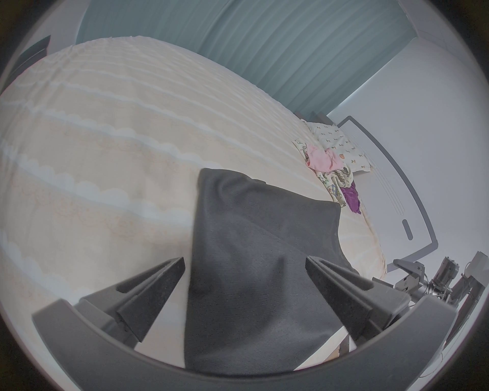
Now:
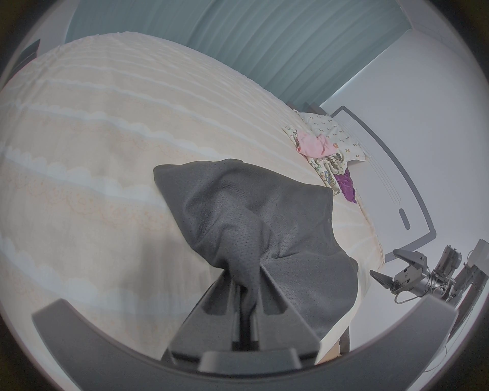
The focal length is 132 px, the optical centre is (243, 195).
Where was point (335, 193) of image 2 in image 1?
[342, 206]
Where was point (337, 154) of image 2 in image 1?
[344, 168]
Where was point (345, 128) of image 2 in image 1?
[352, 139]
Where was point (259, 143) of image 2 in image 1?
[274, 161]
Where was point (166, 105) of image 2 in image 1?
[190, 124]
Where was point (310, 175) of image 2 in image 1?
[319, 190]
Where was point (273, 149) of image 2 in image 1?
[286, 165]
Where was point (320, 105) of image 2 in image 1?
[327, 115]
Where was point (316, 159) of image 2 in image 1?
[324, 173]
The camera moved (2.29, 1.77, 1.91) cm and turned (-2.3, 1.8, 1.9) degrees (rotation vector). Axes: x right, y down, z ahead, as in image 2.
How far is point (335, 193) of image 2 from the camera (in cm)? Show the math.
Same point in image 1: (342, 206)
Lens distortion: too large to triangulate
Depth by eye ≈ 38.9 cm
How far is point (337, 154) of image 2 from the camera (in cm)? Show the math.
Same point in image 1: (344, 168)
Lens distortion: too large to triangulate
Depth by eye ≈ 40.9 cm
